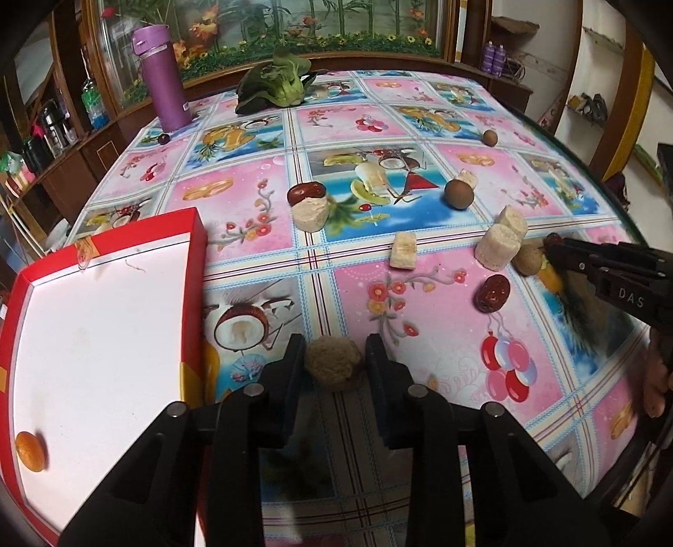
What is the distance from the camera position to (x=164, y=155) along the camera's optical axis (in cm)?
28.1

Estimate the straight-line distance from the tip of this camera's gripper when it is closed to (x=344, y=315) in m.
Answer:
0.019

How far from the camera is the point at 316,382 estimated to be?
0.121 metres

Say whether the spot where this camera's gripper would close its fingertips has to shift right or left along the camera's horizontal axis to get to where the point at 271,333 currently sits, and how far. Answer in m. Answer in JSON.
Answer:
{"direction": "left", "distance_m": 0.034}

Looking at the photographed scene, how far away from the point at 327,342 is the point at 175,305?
4.05 inches

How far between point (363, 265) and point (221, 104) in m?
0.464

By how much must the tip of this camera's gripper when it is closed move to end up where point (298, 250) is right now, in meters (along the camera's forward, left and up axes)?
(0.039, 0.023, 0.052)

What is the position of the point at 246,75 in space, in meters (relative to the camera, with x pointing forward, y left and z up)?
(0.263, 0.121, 0.281)

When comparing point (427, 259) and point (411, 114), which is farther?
point (411, 114)

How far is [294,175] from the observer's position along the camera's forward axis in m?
0.220

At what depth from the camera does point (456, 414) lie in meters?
0.069

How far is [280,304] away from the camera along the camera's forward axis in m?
0.146

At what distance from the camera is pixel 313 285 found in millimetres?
153

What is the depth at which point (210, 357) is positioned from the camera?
128 mm

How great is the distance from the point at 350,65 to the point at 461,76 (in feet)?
2.129

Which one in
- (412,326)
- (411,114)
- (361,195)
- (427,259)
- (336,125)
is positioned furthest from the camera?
(411,114)

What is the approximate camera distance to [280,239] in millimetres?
176

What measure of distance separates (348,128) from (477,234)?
20.2 centimetres

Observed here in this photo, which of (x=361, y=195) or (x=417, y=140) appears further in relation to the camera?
(x=417, y=140)

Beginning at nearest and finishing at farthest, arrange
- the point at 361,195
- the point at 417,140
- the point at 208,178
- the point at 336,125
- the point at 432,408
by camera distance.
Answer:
1. the point at 432,408
2. the point at 361,195
3. the point at 208,178
4. the point at 417,140
5. the point at 336,125

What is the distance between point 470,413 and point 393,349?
0.063m

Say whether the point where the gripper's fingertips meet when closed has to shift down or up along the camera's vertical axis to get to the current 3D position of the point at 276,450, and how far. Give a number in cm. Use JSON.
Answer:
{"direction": "down", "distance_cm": 4.7}

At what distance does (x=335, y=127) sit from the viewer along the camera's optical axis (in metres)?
0.280

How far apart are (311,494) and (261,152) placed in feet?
0.960

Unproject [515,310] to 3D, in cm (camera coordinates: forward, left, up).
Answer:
(13.7, -11.8, -2.2)

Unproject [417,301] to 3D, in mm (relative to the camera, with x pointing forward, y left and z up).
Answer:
(145, -48, -14)

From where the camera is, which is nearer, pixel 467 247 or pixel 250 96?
pixel 467 247
